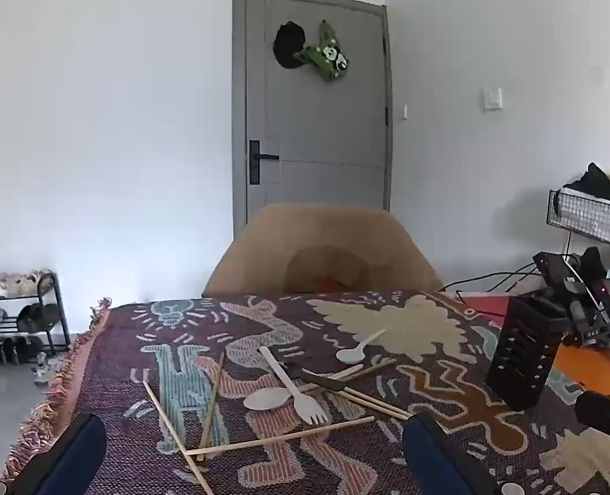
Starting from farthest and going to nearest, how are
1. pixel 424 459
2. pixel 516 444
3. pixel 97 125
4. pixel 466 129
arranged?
pixel 97 125, pixel 466 129, pixel 516 444, pixel 424 459

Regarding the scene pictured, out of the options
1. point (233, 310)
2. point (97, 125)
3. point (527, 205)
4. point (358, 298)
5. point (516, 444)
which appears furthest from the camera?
point (97, 125)

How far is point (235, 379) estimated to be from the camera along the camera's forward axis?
39.4 cm

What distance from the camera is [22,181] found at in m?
1.456

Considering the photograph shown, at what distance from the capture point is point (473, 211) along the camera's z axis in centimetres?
132.1

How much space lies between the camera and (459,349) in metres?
0.499

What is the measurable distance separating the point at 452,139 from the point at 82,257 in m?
1.925

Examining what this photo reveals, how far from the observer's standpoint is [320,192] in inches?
75.45

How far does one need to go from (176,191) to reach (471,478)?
1830mm

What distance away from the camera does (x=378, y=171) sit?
1979 mm

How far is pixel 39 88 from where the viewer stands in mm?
1376

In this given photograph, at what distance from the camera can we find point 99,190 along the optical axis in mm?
1604

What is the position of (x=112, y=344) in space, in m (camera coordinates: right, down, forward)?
(-0.277, 0.134, 0.442)

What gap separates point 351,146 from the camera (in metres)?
1.906

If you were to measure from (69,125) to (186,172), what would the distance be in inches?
27.94

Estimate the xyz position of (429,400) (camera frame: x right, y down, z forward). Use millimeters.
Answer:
(153, 172, 372)

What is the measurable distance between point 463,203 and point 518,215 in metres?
0.320

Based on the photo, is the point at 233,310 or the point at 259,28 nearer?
the point at 233,310

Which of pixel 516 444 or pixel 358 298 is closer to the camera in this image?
pixel 516 444

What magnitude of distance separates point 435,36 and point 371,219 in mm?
1173

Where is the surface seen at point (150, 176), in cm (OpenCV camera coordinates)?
(-76.7, -38.6, 166.9)

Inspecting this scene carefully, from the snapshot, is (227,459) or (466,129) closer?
(227,459)

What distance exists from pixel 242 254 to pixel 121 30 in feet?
5.119
